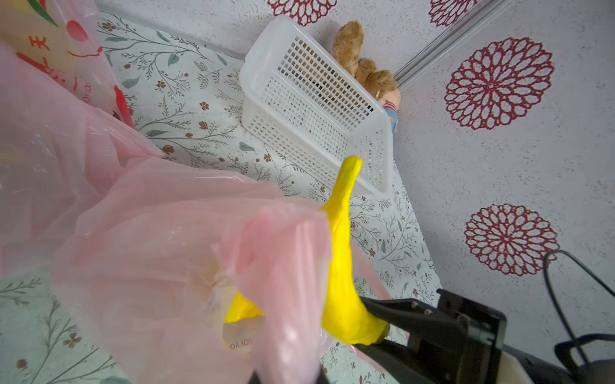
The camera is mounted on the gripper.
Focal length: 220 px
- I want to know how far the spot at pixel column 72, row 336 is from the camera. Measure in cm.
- 21.3 centimeters.
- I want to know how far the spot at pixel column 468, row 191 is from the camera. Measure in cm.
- 60.9 centimeters.
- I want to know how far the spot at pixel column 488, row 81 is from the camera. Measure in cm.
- 56.9 centimeters.
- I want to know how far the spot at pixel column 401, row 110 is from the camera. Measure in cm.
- 74.9 centimeters.
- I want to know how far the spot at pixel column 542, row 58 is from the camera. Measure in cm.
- 49.7 centimeters.
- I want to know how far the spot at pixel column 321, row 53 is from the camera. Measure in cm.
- 48.1 centimeters.
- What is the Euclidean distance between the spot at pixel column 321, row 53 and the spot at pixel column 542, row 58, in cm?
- Roughly 51.6 centimeters in a straight line.
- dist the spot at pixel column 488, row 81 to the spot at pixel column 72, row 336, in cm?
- approx 91.9 centimeters
